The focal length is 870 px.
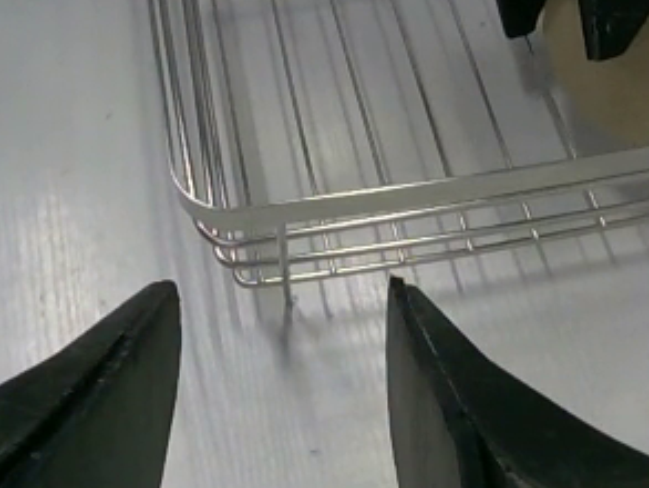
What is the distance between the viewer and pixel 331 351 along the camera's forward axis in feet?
1.246

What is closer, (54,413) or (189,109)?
(54,413)

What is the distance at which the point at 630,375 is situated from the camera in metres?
0.372

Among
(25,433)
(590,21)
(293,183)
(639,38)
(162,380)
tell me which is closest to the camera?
(25,433)

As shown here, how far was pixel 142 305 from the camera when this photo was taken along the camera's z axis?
13.4 cm

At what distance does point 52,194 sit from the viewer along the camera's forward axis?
1.382 ft

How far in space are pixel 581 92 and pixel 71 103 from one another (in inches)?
9.96

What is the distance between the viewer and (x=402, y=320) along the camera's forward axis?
13.1 centimetres

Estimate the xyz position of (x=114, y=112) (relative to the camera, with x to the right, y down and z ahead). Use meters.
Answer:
(-0.108, -0.068, 0.444)

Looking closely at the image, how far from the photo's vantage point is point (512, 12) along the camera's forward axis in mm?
413

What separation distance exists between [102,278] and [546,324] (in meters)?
0.199

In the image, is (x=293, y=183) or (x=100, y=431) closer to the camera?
(x=100, y=431)

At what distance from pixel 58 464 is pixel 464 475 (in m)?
0.038

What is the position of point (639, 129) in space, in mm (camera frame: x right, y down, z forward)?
(135, -49, 374)

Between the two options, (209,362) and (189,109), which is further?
(189,109)

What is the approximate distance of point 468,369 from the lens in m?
0.104

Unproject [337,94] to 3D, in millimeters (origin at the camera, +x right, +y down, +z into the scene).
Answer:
(7, -77, 446)

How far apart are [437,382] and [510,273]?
0.304 m

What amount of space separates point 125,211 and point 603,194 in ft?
0.746

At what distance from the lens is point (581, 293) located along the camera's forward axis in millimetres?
390

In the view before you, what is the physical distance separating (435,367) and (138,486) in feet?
0.148

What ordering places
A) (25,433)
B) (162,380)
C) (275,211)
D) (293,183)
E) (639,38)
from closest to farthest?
1. (25,433)
2. (162,380)
3. (275,211)
4. (639,38)
5. (293,183)

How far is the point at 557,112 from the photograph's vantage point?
43.8 cm
